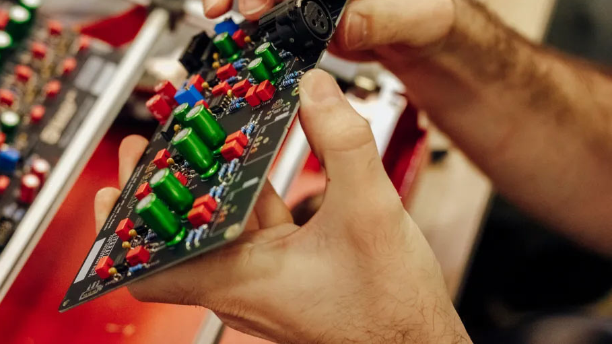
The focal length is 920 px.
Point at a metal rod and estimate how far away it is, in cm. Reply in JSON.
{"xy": [64, 174], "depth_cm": 59.0}
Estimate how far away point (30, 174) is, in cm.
59.2
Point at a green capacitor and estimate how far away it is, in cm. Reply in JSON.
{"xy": [160, 219], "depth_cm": 44.2}
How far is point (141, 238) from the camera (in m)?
0.466
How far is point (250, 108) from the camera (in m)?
0.484
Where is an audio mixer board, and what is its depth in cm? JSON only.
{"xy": [217, 131], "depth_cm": 47.1}
